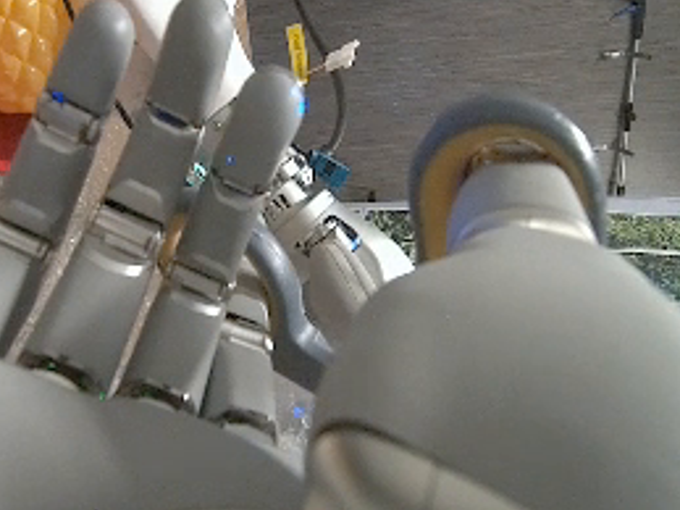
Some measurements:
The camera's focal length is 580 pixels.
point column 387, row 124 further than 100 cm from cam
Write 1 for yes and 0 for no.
1

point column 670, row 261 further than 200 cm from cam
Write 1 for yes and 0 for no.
0

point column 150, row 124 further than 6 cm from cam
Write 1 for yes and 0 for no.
1

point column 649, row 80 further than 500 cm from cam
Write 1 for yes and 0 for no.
0

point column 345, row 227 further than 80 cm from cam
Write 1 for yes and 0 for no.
0

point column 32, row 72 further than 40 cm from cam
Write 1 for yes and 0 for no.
0

